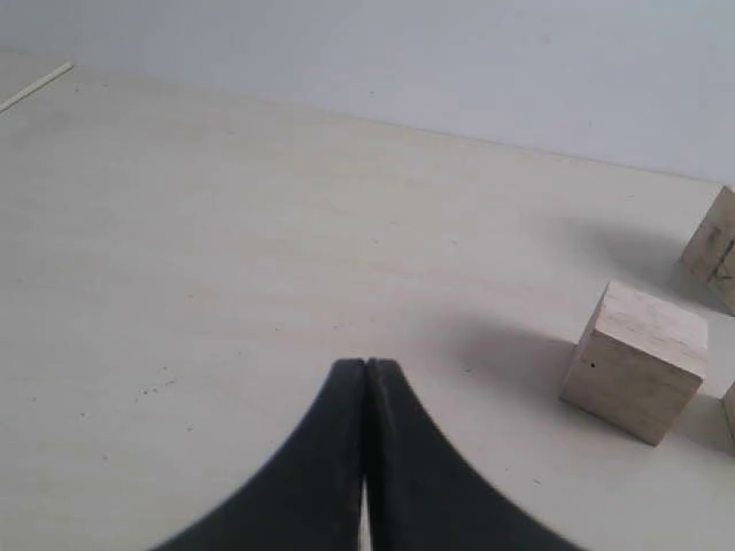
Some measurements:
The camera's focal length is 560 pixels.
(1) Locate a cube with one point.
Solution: (634, 359)
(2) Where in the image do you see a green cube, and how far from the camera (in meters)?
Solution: not in this picture
